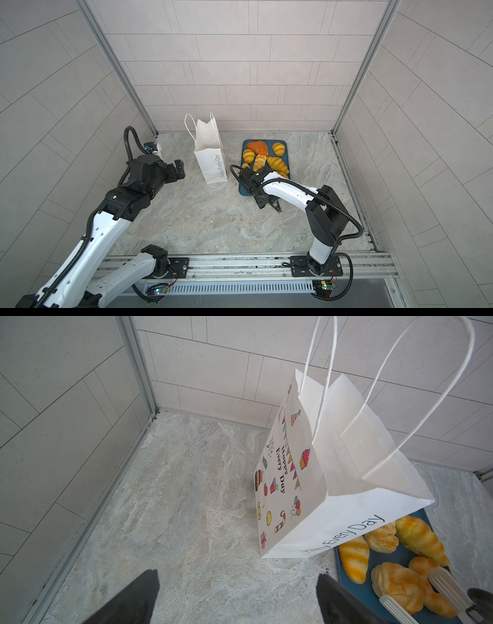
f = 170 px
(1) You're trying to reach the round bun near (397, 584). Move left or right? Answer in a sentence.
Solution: It's right for the round bun near (397, 584).
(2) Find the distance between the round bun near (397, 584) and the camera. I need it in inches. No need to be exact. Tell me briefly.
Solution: Approximately 14 inches.
